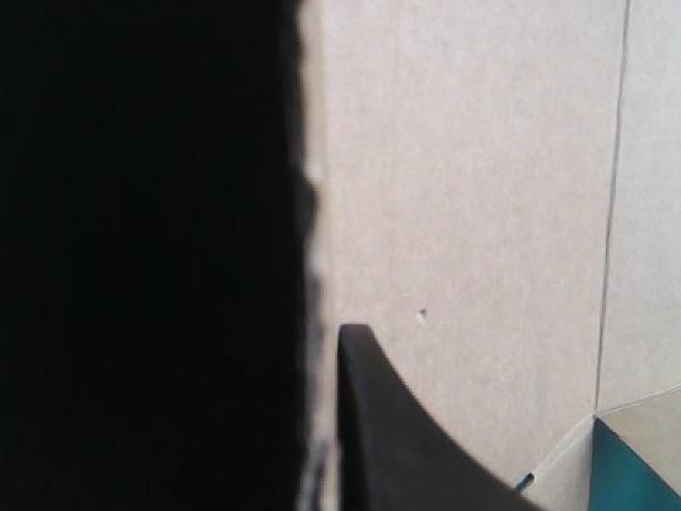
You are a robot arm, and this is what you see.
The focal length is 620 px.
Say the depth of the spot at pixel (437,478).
72 millimeters.
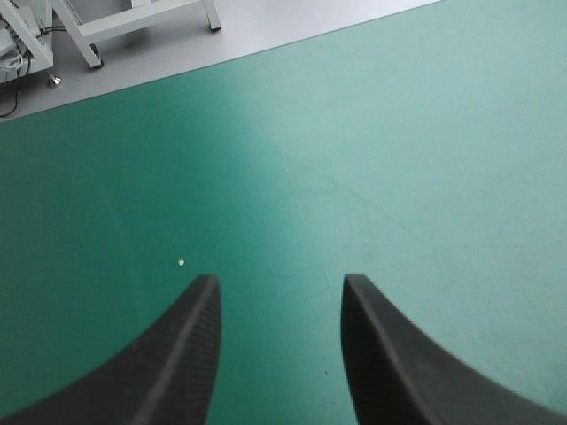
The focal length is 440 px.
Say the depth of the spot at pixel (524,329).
310 millimeters.
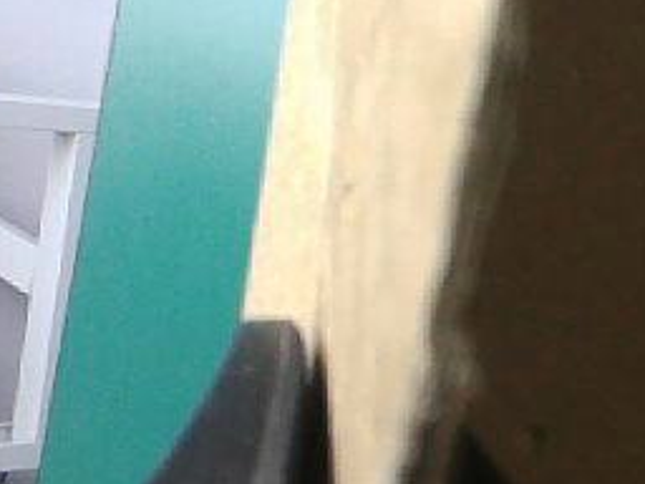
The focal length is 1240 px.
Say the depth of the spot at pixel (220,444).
94 millimeters.
